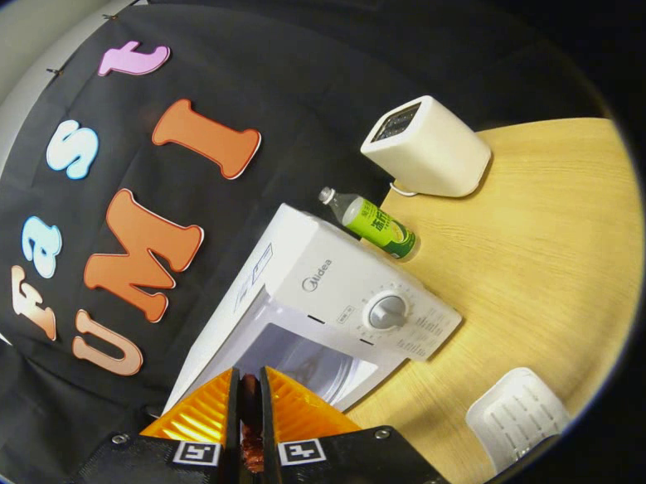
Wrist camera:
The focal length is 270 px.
Prompt: If I drew a straight line from the spot at pixel (439, 157) to the spot at pixel (179, 137), how long would it be, in cm? Return JSON.
Response: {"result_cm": 64.0}

Prompt: Depth check: which is nearer the camera, the spot at pixel (120, 73) or the spot at pixel (439, 157)? Return JSON.
Response: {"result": "spot at pixel (439, 157)"}

Prompt: How far from the camera would you say the spot at pixel (179, 137) is, in cm? Return JSON.
Response: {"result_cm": 60.4}

Prompt: How far is the spot at pixel (255, 433) from me, looking through this camera, in cm? Return JSON.
Response: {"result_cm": 7.6}

Prompt: distance camera the spot at pixel (289, 123)
Answer in cm. Return JSON.
Response: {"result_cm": 67.1}

Prompt: What's the 3D distance the spot at pixel (361, 220) to the spot at pixel (289, 123), in cm? Return JSON.
Response: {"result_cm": 42.4}

Prompt: Give me the difference in range between the spot at pixel (361, 220) and the spot at pixel (424, 378), the first being farther. Answer in cm. Return JSON.
Response: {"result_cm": 15.9}

Prompt: distance the spot at pixel (255, 433) and the spot at pixel (120, 73)
Answer in cm. Return JSON.
Response: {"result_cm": 102.5}

